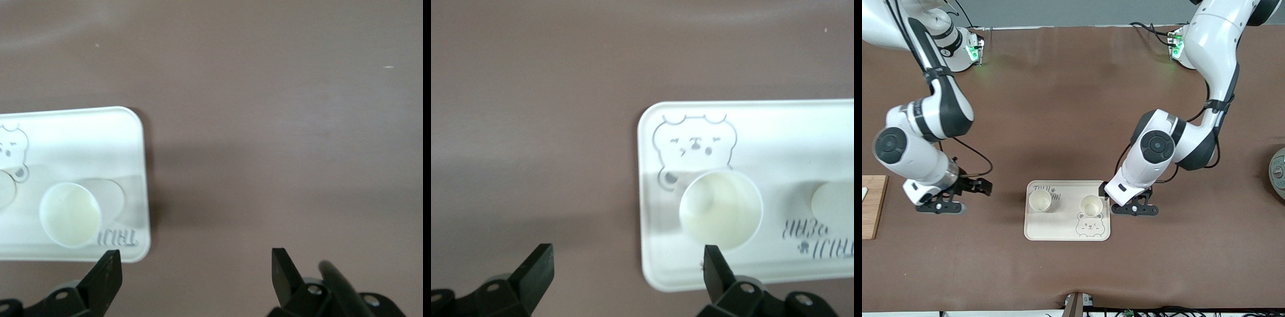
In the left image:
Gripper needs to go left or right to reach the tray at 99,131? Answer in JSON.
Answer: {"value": "left"}
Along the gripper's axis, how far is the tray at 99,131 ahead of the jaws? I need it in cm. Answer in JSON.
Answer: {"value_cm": 20.8}
